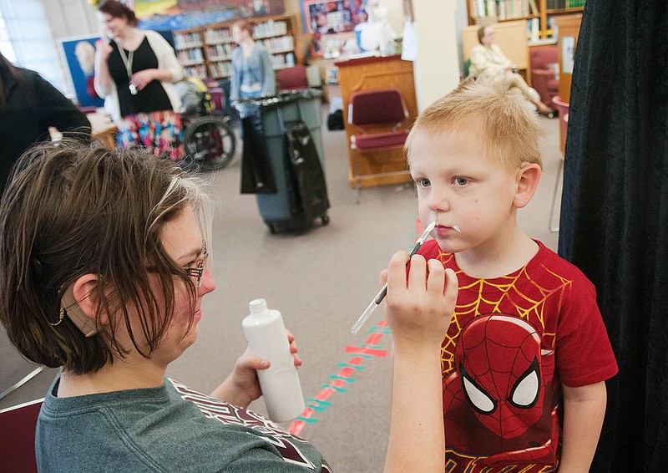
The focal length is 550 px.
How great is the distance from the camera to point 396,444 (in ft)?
2.36

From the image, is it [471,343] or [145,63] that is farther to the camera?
[145,63]

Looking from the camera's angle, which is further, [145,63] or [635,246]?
[145,63]

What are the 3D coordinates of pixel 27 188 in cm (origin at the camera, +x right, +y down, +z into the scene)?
(-39, -6, 70)

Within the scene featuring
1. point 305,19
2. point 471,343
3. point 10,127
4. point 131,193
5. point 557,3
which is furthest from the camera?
point 305,19

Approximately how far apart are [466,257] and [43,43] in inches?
426

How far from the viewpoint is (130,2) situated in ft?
35.4

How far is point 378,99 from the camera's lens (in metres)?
4.69

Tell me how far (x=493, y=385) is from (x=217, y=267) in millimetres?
3032

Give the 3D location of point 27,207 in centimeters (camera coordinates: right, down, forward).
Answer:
(-38, -4, 68)

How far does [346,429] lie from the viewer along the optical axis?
2.00 metres

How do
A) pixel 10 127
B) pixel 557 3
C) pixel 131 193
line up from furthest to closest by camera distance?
1. pixel 557 3
2. pixel 10 127
3. pixel 131 193

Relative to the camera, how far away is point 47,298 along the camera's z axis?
0.71m

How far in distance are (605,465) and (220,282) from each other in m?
2.72

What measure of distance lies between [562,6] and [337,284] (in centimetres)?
708

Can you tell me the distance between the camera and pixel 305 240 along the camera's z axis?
407cm

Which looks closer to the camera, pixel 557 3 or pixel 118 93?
pixel 118 93

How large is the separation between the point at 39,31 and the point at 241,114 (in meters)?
7.86

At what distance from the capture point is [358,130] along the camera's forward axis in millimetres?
5230

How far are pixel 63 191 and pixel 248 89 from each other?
5392 mm

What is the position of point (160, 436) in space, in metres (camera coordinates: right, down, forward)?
(-0.21, 0.25, 0.67)

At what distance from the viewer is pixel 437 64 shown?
161 inches

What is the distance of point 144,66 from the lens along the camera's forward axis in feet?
12.2
